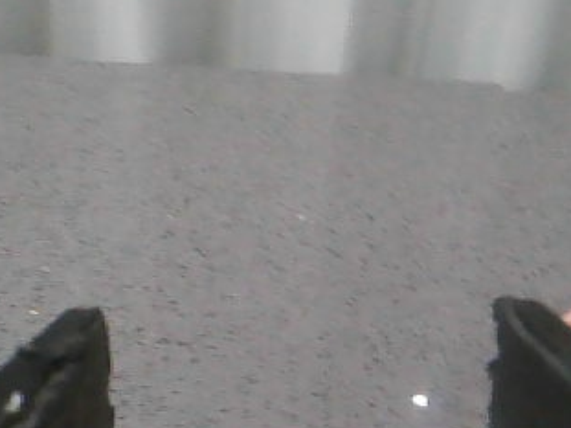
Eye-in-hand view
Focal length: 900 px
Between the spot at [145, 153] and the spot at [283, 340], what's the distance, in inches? 7.4
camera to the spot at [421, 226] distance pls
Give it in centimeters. 51.9
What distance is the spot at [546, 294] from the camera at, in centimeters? 47.3
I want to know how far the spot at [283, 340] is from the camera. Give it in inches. 16.9
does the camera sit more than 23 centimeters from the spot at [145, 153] yep
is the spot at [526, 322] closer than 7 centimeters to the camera nope
